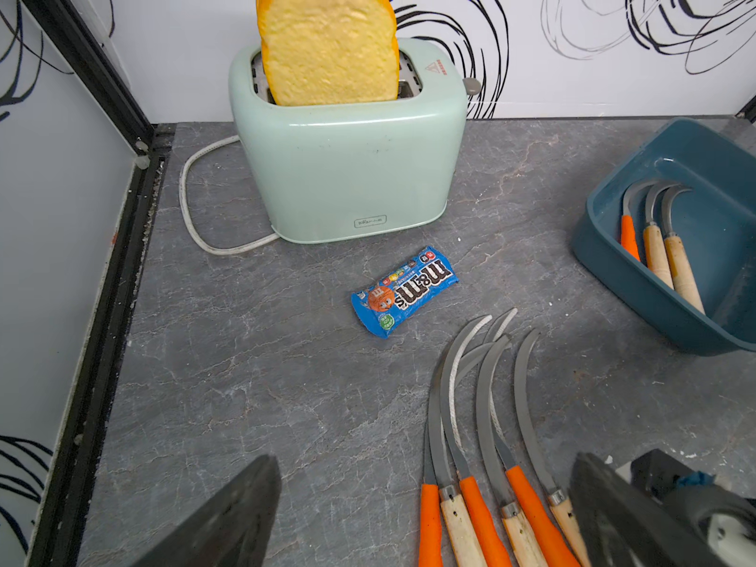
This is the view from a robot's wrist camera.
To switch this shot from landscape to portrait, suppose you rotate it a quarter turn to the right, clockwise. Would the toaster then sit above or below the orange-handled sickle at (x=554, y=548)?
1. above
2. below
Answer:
1.
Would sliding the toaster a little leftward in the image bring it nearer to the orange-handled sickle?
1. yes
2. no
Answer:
2.
